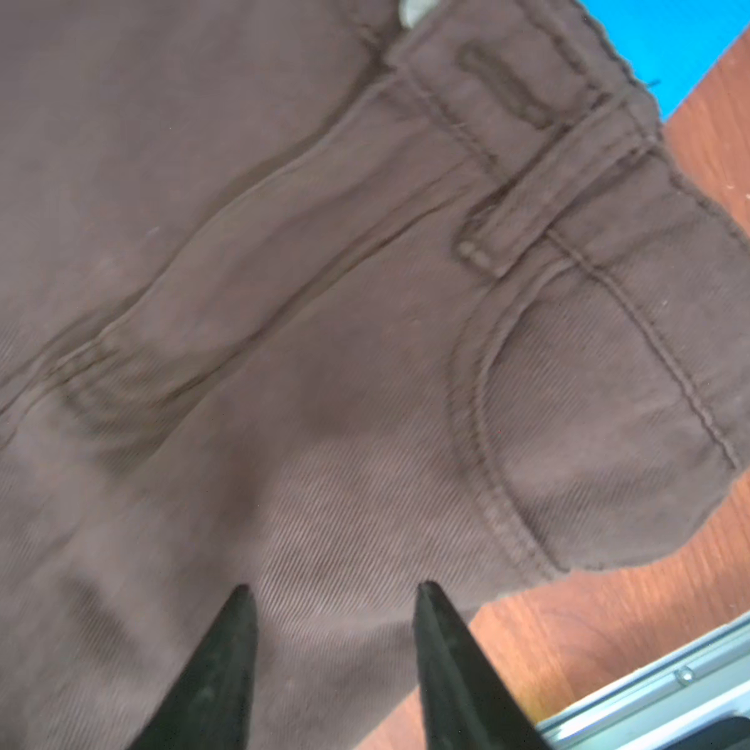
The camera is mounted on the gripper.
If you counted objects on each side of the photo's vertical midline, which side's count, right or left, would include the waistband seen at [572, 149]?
Right
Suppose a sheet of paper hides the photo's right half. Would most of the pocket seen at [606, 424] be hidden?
Yes
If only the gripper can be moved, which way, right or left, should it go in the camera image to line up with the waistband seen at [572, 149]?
Right
